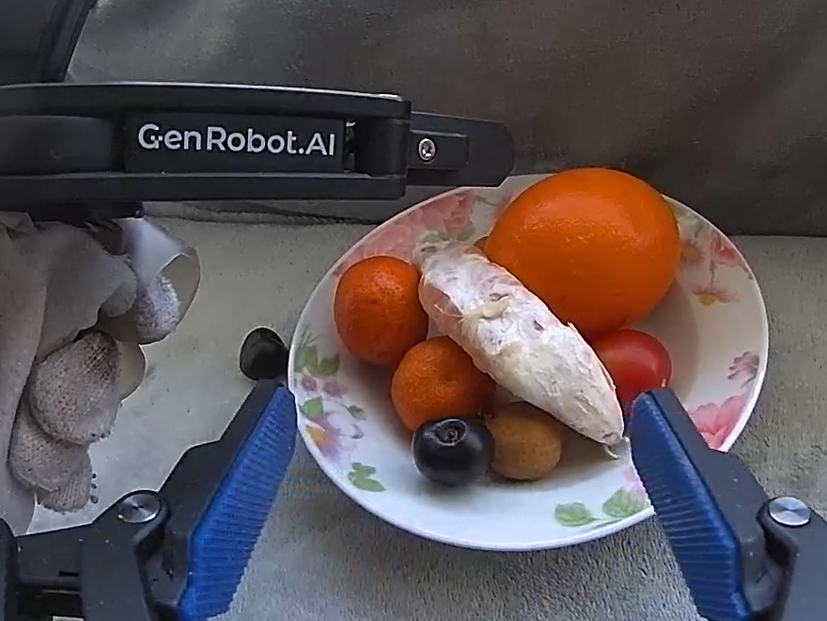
1. In a horizontally flipped, selfie-style version of this photo, is the red tomato at column 635, row 363 on the right or left?
a. right b. left
b
2. Suppose the red tomato at column 635, row 363 is to be moved into the dark round fruit at column 452, row 448's column of the photo. Is the needed shift toward the right?
a. no b. yes
a
3. In a per-half count of items, which half's total, right or left, does the flowered white plate at column 729, row 345 add to?
a. left b. right
b
